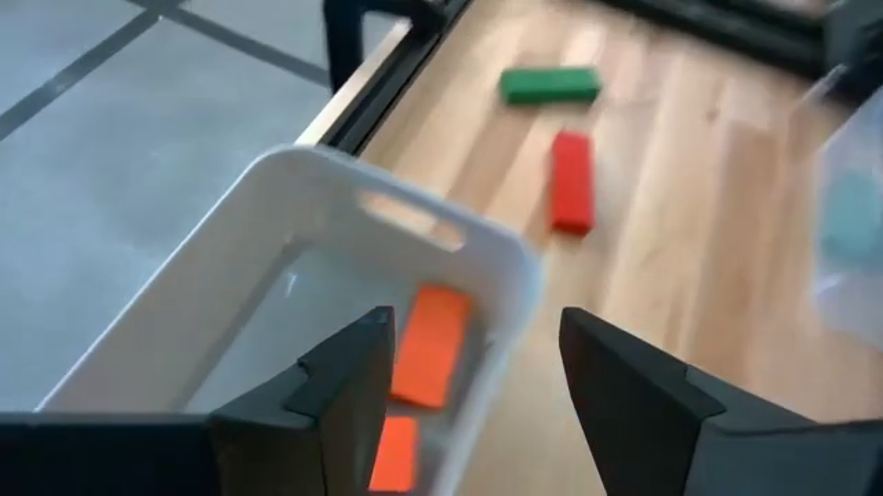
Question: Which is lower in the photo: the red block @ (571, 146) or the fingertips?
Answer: the fingertips

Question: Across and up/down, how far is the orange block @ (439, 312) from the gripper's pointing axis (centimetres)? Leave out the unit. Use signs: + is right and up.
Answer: (-1, -6)

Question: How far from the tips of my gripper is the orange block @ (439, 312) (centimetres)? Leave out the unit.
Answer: 13

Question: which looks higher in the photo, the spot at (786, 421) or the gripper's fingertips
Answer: the gripper's fingertips

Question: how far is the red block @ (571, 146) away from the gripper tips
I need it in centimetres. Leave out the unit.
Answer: 24

